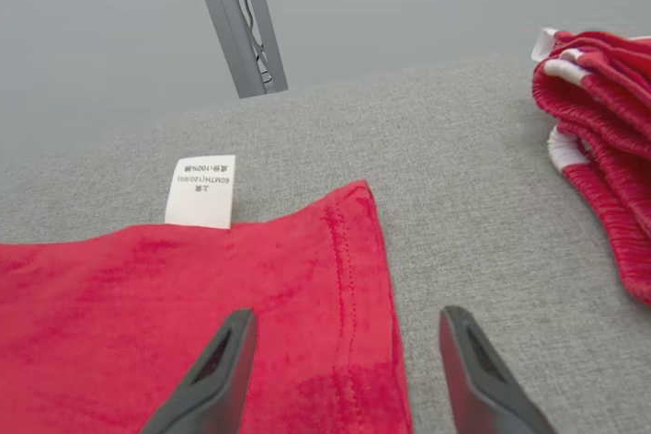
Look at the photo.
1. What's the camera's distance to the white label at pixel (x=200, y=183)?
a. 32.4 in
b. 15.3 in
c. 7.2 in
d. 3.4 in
c.
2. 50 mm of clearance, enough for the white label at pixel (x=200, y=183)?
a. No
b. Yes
b.
